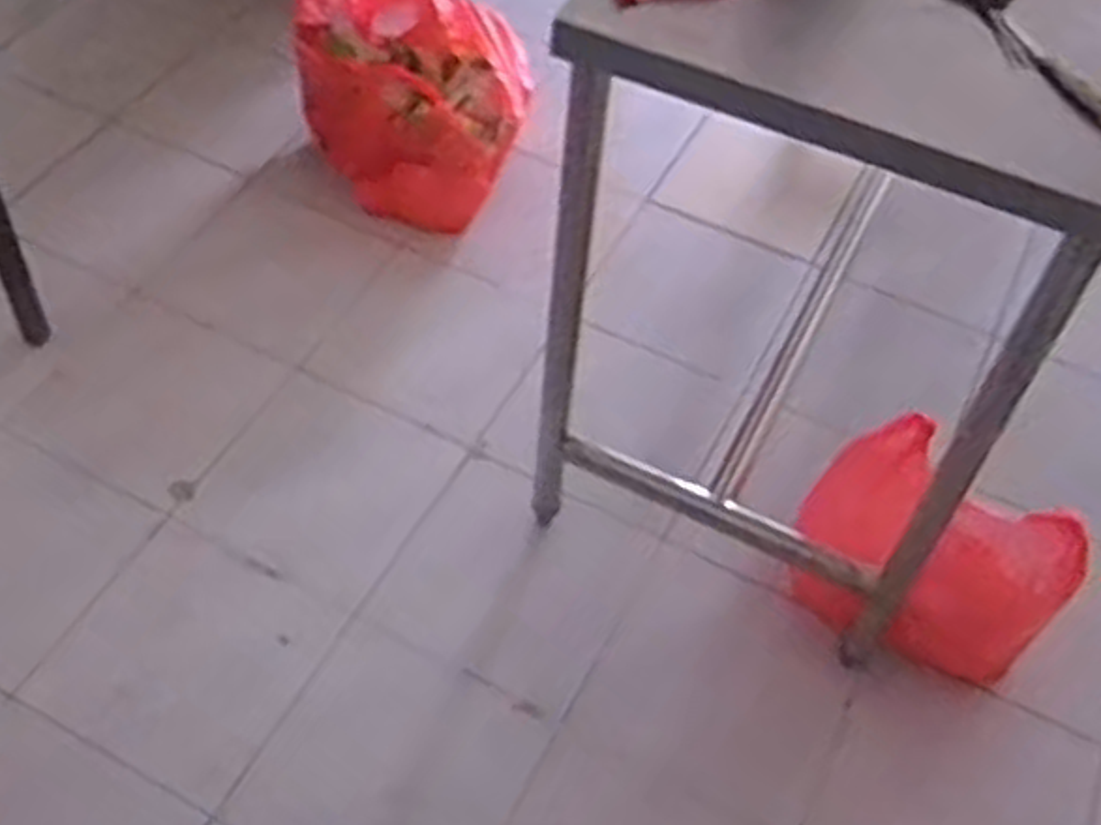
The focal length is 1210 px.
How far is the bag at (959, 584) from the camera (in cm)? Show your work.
Edges: (816, 480), (1045, 630)
Actual size ~ 31.5 cm
Size in the image = sqrt((1045 - 816)**2 + (630 - 480)**2) = 274 px
Distance from the camera = focal length * actual size / size in the image = 1210 * 31.5 / 274 = 139.1 cm
